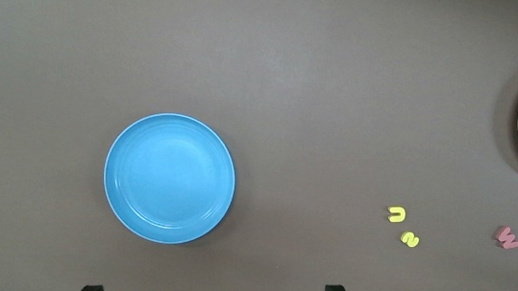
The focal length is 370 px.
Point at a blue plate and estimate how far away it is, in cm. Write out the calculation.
Position in the image: (170, 179)
Opposite edges: (104, 178), (234, 178)
Span in the image = 234 - 104 = 130 px
Real span ~ 19.9 cm
Depth = focal length * real span / span in the image = 370 * 19.9 / 130 = 56.6 cm
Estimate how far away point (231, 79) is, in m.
0.57
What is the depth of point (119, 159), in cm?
57.1
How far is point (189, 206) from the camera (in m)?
0.58
